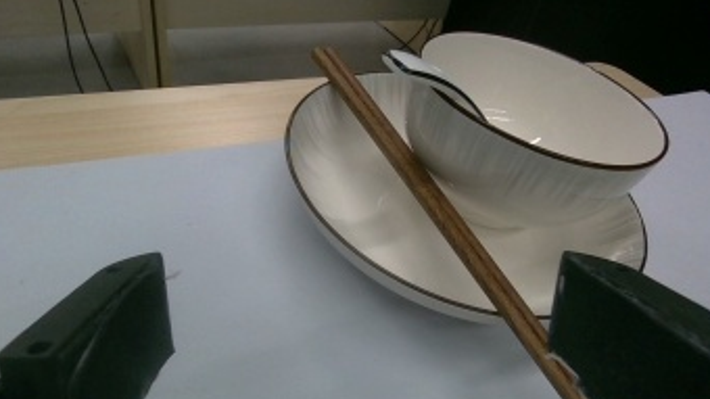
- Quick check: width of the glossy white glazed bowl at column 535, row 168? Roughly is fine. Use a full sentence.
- The real-world width of the glossy white glazed bowl at column 535, row 168 is close to 95 millimeters.
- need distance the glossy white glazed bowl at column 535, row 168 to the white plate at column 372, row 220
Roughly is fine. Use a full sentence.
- The distance of the glossy white glazed bowl at column 535, row 168 from the white plate at column 372, row 220 is about 77 millimeters.
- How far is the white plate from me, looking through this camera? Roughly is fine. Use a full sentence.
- The white plate sits 221 millimeters from the camera.
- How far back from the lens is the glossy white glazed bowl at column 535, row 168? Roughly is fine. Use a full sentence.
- The glossy white glazed bowl at column 535, row 168 is at a depth of 170 millimeters.
